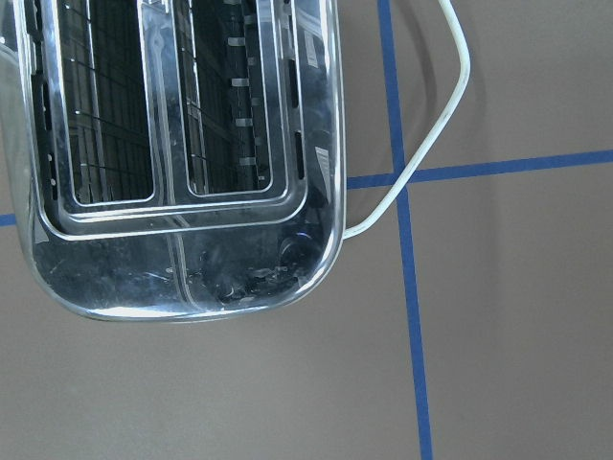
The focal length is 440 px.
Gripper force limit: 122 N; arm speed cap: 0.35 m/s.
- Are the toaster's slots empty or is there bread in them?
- They look empty.
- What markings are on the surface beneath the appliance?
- The grey surface is marked with straight blue lines that cross each other.
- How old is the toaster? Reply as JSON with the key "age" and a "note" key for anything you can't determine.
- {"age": null, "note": "The photo can't show how old the toaster is."}
- Is the spot at pixel (260, 14) or the spot at pixel (77, 415) the nearer one?
- Pretty sure it's the spot at pixel (260, 14).
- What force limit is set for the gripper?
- The gripper force limit is 122 N.
